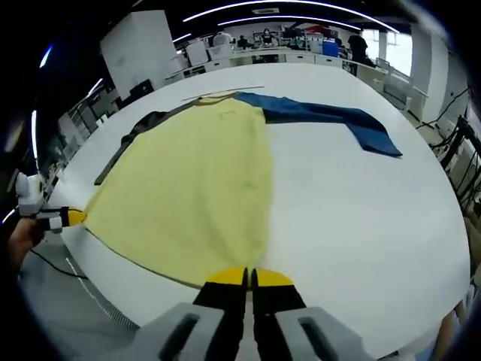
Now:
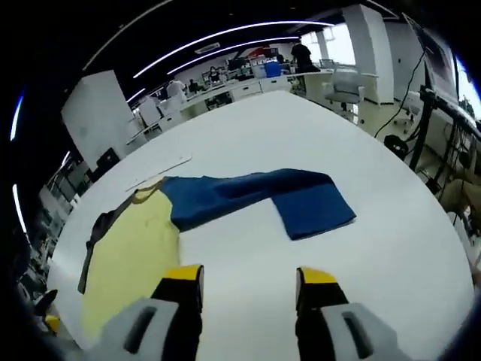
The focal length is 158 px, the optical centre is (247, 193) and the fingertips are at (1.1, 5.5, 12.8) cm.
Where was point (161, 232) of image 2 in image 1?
[244, 120]
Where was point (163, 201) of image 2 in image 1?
[241, 104]
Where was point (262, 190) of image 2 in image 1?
[340, 116]
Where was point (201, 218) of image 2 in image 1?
[287, 118]
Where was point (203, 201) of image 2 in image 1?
[289, 108]
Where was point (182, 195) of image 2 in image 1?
[264, 102]
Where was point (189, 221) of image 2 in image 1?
[276, 117]
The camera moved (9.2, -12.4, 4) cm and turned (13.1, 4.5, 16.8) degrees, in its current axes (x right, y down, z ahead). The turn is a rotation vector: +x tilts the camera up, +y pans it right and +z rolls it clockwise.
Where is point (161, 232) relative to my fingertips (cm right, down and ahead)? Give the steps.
Match in image 1: (244, 120)
Lens distortion: too large to triangulate
Depth ≈ 23.8 cm
Right of the camera ≈ -14.7 cm
Down from the camera ≈ 6.5 cm
From the fingertips = (right, down, depth) − fingertips = (-14.7, 6.5, 23.8) − (1.1, 5.5, 12.8) = (-15.8, 1.0, 11.0) cm
If I closed now, would that point be between the fingertips? no
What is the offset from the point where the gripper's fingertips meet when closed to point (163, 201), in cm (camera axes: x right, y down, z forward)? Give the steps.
Match in image 1: (241, 104)
Lens distortion: too large to triangulate
Depth ≈ 30.1 cm
Right of the camera ≈ -17.7 cm
Down from the camera ≈ 1.7 cm
From the fingertips = (right, down, depth) − fingertips = (-17.7, 1.7, 30.1) − (1.1, 5.5, 12.8) = (-18.8, -3.8, 17.3) cm
If I closed now, would that point be between the fingertips? no
